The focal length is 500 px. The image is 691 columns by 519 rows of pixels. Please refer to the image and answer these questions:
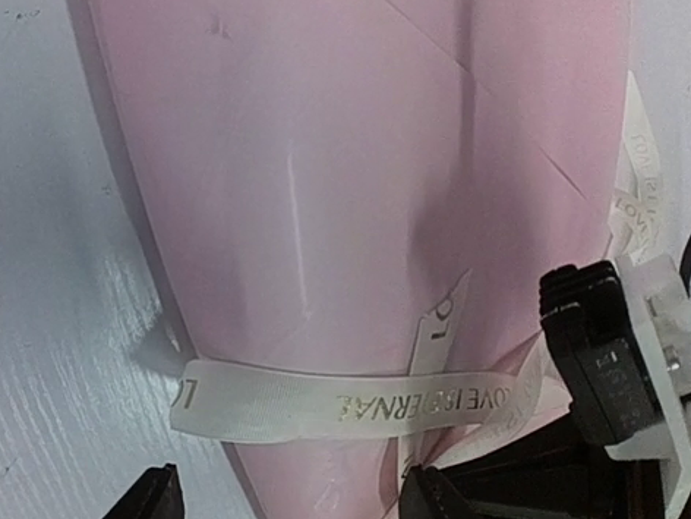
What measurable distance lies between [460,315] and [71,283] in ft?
0.449

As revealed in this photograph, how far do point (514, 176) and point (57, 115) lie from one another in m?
0.164

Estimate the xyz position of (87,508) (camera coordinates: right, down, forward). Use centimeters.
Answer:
(-9.5, 9.6, 15.5)

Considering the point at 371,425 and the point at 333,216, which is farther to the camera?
the point at 371,425

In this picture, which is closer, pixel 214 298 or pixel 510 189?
pixel 214 298

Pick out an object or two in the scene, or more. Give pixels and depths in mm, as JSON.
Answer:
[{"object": "pink paper", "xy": [398, 157], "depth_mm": 141}, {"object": "cream ribbon", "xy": [340, 402], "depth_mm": 155}]

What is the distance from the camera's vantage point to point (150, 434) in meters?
0.165

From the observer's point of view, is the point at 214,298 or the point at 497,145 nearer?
the point at 214,298

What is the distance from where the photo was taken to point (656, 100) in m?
0.360

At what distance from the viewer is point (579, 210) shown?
0.232m

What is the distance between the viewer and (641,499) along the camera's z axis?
0.469ft

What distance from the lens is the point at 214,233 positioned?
0.125 meters

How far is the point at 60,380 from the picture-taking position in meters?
0.144

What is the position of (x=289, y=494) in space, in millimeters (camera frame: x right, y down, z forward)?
(-19, 85, 166)

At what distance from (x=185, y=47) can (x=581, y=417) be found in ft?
0.478

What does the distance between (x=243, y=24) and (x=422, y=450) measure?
168mm

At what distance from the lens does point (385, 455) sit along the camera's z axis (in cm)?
17.7

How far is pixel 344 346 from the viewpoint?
149mm
